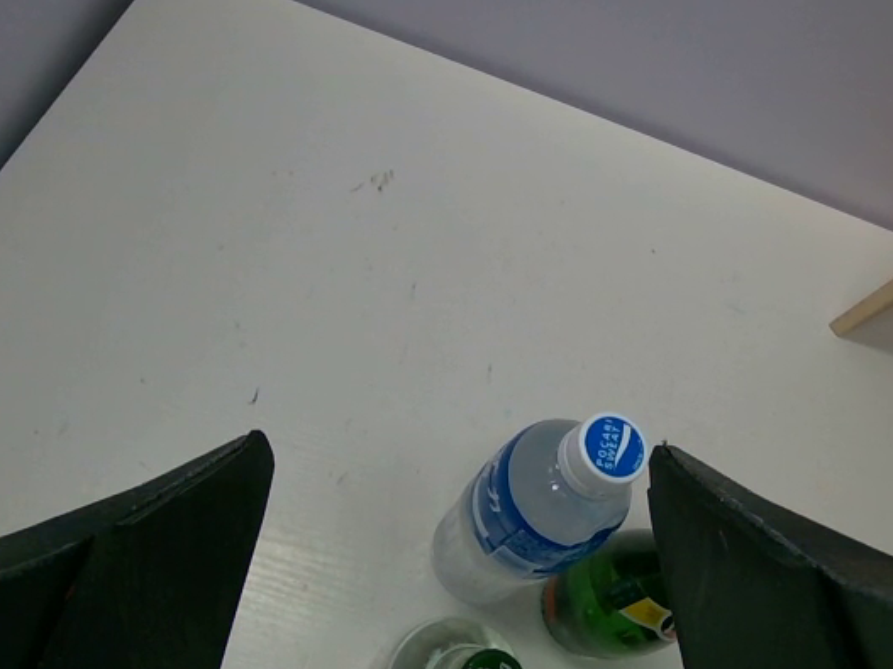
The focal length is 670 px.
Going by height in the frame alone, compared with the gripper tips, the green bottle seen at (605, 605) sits lower.
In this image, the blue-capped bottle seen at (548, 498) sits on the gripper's right.
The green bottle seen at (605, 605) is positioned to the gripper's right.
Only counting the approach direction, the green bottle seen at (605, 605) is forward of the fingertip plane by 5 centimetres.
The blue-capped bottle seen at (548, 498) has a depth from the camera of 28 centimetres.
